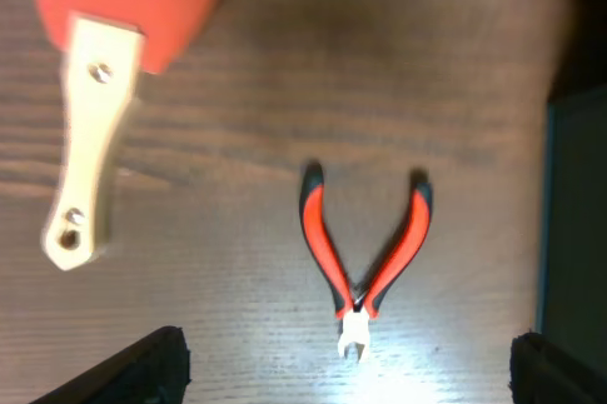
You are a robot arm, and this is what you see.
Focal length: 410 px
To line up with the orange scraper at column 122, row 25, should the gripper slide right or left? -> left
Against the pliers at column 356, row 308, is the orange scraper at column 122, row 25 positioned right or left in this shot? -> left
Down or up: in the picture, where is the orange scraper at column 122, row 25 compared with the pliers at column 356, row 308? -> up
